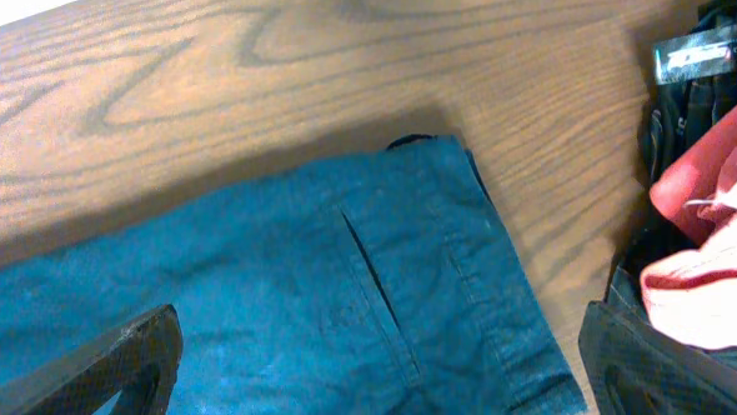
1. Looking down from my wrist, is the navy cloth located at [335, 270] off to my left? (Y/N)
Y
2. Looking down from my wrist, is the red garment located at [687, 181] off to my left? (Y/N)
N
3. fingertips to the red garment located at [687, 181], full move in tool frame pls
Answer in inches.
Go 8.1 inches right, 1.4 inches down and 6.8 inches forward.
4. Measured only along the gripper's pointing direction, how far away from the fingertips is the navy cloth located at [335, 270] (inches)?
About 6.4 inches along the axis.
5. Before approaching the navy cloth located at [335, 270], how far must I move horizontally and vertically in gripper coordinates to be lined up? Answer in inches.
In the gripper frame, pointing the fingers straight at the navy cloth located at [335, 270] calls for a shift of 1.2 inches left and 3.9 inches down.
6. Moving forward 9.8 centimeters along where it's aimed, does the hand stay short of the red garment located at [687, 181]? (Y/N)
Y
